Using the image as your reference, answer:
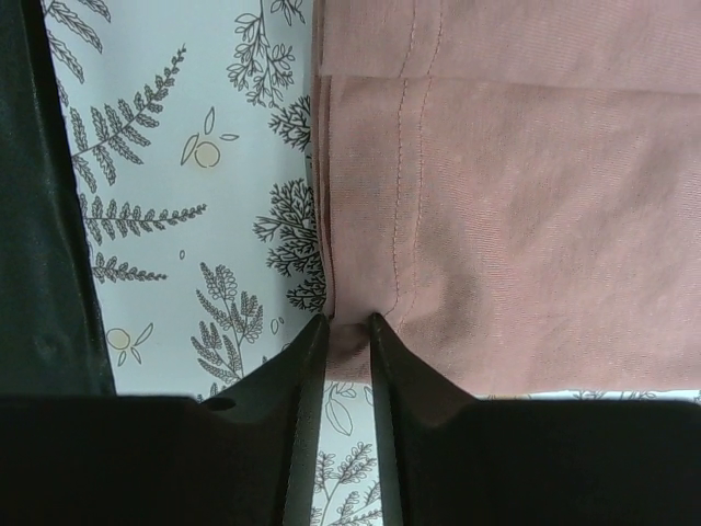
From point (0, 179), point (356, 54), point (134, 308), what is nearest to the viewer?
point (356, 54)

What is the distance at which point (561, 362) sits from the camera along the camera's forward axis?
158 millimetres

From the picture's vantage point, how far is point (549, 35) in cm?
10.0

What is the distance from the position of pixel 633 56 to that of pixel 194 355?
0.523ft

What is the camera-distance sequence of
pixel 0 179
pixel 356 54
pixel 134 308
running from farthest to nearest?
pixel 134 308, pixel 0 179, pixel 356 54

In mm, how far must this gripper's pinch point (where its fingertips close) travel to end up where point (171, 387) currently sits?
70

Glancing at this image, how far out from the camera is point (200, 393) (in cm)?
16.1

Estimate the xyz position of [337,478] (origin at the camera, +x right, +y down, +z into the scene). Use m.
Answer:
(-0.006, 0.092, 0.186)

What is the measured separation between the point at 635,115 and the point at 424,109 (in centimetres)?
6.4

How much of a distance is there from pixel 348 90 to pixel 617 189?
3.53 inches

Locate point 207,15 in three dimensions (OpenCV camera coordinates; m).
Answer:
(-0.037, -0.065, 0.111)

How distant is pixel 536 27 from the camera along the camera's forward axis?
0.10 metres

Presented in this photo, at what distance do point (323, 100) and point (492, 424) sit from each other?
10.1 cm

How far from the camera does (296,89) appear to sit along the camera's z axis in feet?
0.39

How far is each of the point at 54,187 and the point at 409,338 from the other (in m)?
0.12

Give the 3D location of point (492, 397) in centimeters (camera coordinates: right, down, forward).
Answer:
(5.2, 4.8, 15.8)

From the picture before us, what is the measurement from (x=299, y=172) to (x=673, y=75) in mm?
103

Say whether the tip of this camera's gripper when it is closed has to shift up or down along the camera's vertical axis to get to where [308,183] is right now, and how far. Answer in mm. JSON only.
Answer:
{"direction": "up", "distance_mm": 45}

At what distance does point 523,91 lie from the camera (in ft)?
0.39

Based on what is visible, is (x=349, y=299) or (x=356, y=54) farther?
(x=349, y=299)

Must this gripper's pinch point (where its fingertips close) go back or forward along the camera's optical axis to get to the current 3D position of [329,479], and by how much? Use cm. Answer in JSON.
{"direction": "forward", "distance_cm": 3.7}

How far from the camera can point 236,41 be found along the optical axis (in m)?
0.11

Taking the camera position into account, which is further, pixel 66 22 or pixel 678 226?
pixel 678 226

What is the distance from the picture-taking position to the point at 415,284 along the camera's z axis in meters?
0.14

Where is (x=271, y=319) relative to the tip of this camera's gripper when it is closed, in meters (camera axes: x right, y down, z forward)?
(-0.026, -0.001, 0.001)

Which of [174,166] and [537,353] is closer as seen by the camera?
[174,166]

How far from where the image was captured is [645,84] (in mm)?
112
